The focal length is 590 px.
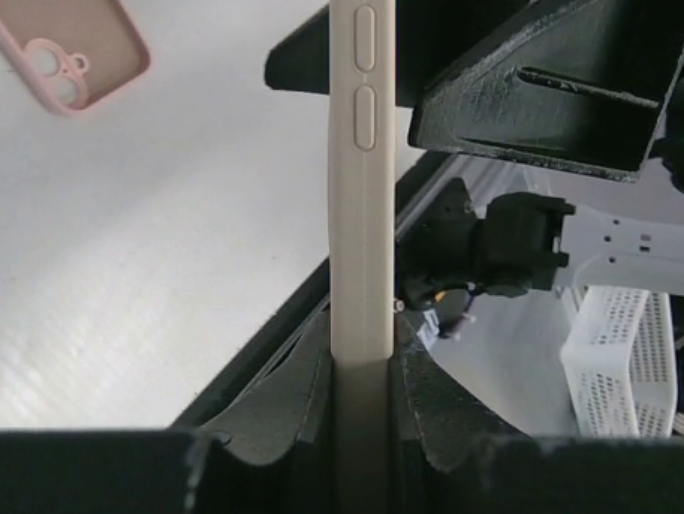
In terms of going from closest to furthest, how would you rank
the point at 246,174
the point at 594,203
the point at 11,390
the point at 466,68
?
the point at 466,68 → the point at 11,390 → the point at 246,174 → the point at 594,203

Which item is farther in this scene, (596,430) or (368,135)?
(596,430)

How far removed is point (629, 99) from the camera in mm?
173

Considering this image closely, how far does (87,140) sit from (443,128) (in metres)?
0.27

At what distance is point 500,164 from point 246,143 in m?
0.40

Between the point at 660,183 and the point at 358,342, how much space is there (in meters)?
0.77

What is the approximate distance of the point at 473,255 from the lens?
53.7cm

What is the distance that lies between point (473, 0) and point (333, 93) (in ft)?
0.50

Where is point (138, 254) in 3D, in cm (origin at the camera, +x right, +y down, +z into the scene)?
(-12.7, -0.2, 37.4)

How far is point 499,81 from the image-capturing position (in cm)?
15.5

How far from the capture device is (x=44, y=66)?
332 millimetres

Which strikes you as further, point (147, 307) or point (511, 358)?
point (511, 358)

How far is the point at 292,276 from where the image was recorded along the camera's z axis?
471 millimetres

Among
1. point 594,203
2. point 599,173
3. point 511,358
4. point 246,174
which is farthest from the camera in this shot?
point 594,203

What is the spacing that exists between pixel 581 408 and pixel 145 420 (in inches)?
28.25

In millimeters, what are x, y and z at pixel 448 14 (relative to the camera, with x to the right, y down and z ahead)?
(44, -100, 238)

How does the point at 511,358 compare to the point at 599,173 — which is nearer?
the point at 599,173

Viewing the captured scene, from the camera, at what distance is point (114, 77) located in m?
0.36

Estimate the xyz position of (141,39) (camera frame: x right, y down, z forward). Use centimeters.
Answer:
(-12.5, -13.5, 37.0)

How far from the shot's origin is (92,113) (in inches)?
13.88

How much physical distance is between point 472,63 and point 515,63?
0.01 meters

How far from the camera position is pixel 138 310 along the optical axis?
373mm

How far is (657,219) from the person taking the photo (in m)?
0.78
